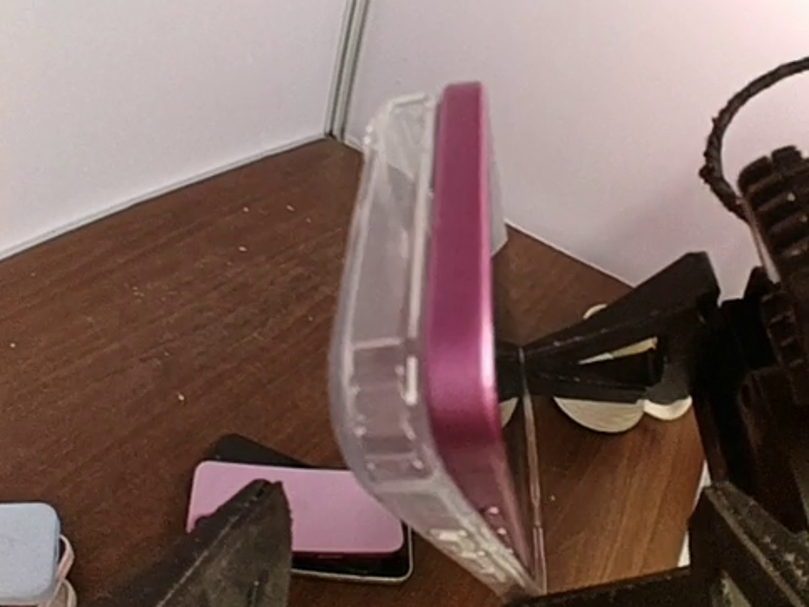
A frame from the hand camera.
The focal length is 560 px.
- fingers-to-lilac-rimmed phone near [413, 385] vertical offset, tool frame (m; positive means up): 0.05
- fingers-to-pink phone near [340, 519] vertical offset, tool frame (m; count up as positive): -0.23
- the pink phone near [340, 519] forward offset from the fingertips along the gripper's axis (m): 0.16
- end effector lateral offset to the lilac-rimmed phone near [413, 385] (m; positive means left): 0.01
